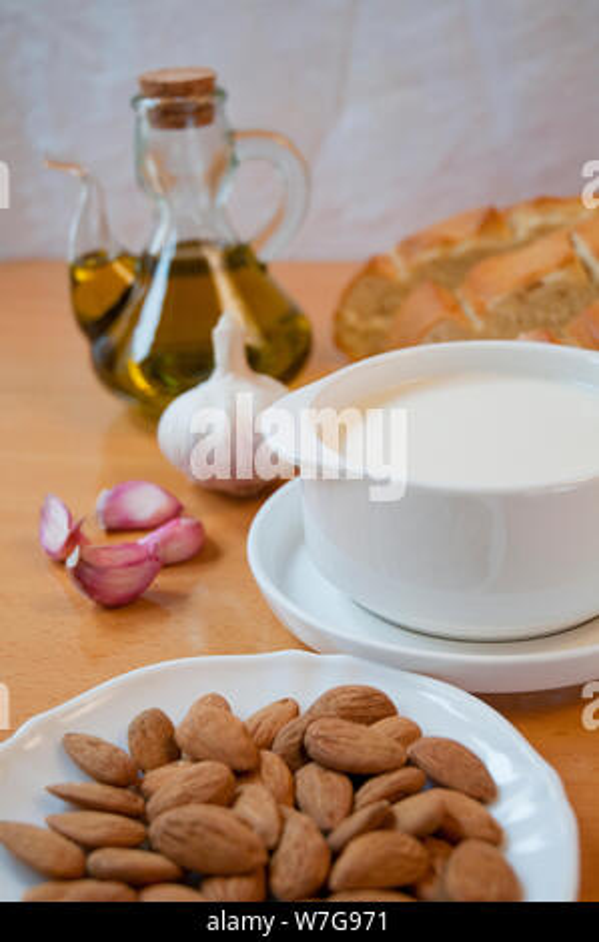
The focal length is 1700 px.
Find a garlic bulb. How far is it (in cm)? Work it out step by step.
Position in the image: (221, 417)
Edges: (209, 488), (239, 317)
Span in the image = √((239 − 209)² + (488 − 317)²) = 174 px
Physical span ≈ 6.0 cm
Distance from the camera = focal length × physical span ÷ span in the image = 1700 × 6.0 ÷ 174 = 58.6 cm
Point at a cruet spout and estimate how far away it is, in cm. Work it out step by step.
Position in the image: (95, 257)
Edges: (77, 163), (107, 331)
Span in the image = √((107 − 77)² + (331 − 163)²) = 171 px
Physical span ≈ 6.7 cm
Distance from the camera = focal length × physical span ÷ span in the image = 1700 × 6.7 ÷ 171 = 66.6 cm
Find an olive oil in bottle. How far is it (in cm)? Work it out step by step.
Position in the image: (183, 249)
Edges: (155, 413), (203, 69)
Span in the image = √((203 − 155)² + (413 − 69)²) = 347 px
Physical span ≈ 13.0 cm
Distance from the camera = focal length × physical span ÷ span in the image = 1700 × 13.0 ÷ 347 = 63.7 cm
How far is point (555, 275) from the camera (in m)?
0.648
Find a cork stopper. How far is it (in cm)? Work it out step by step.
Position in the image: (179, 97)
Edges: (141, 91), (213, 101)
Span in the image = √((213 − 141)² + (101 − 91)²) = 73 px
Physical span ≈ 2.6 cm
Distance from the camera = focal length × physical span ÷ span in the image = 1700 × 2.6 ÷ 73 = 60.5 cm
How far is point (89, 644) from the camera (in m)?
0.520
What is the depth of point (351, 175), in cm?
84.3
